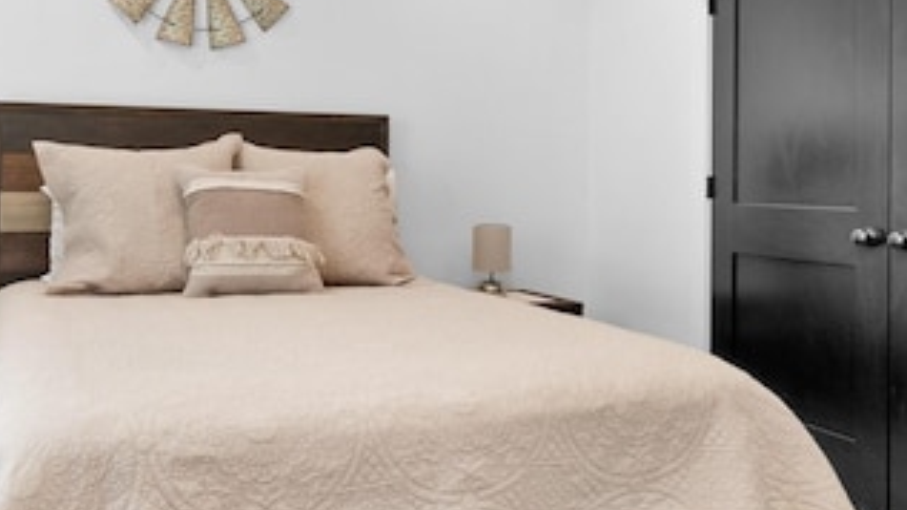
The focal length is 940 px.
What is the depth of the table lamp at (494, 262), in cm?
392.8
